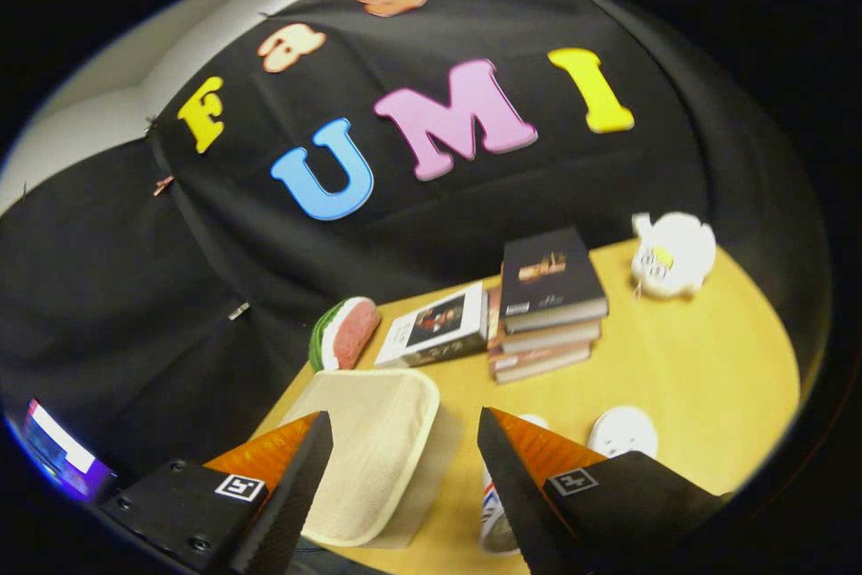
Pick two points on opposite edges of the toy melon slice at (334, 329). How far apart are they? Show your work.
Physical span: about 14.5 cm
Edges: (318, 320), (365, 348)
Apparent span = sqrt((365 - 318)^2 + (348 - 320)^2) = 55 px
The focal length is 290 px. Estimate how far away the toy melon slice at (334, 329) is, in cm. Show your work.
Depth = focal length * physical span / apparent span = 290 * 14.5 / 55 = 76.5 cm
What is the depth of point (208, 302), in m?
1.04
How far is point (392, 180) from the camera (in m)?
0.82
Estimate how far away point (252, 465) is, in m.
0.08
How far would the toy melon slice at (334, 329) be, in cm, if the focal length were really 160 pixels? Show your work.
Depth = focal length * physical span / apparent span = 160 * 14.5 / 55 = 42.2 cm
